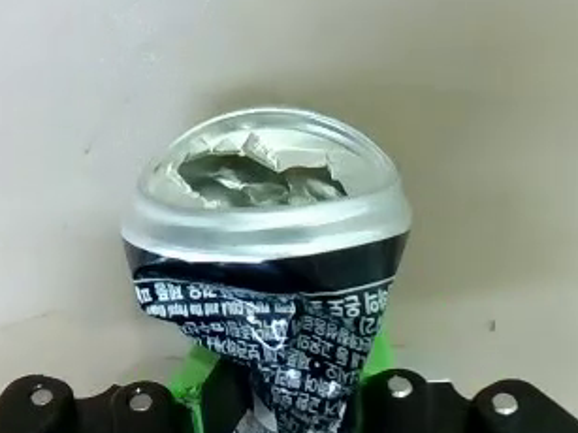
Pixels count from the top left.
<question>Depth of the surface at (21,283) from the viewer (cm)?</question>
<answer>17.3 centimeters.</answer>
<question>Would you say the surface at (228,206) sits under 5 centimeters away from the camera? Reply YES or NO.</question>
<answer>NO.</answer>
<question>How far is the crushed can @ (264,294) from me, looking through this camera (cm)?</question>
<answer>11.9 centimeters.</answer>
